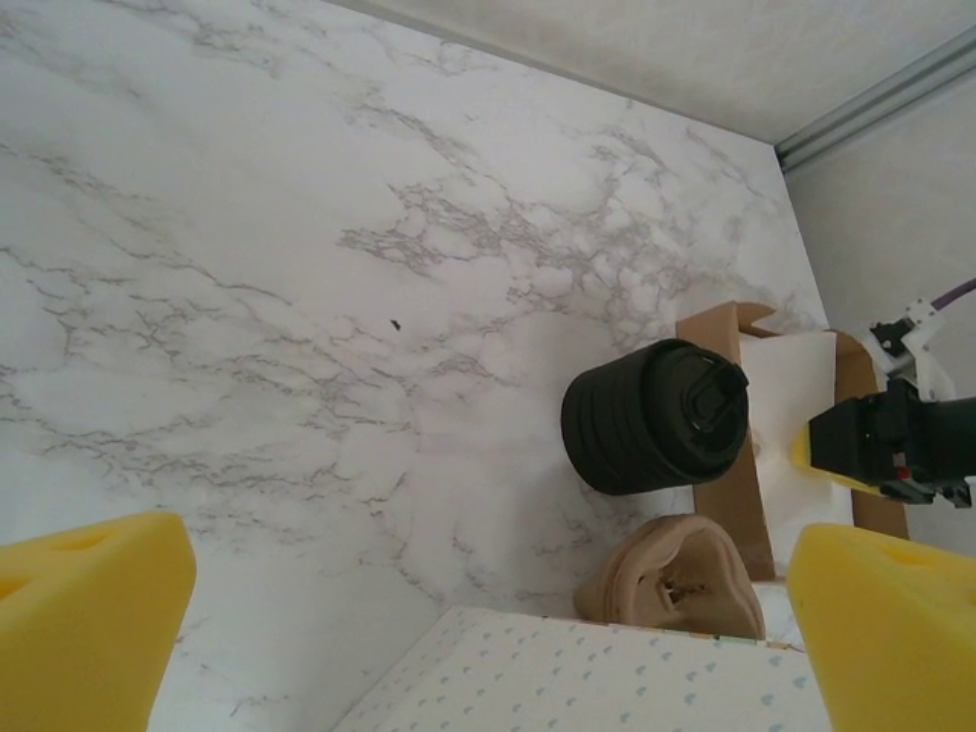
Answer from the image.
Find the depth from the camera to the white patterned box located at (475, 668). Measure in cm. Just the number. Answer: 25
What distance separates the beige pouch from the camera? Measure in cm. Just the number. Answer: 37
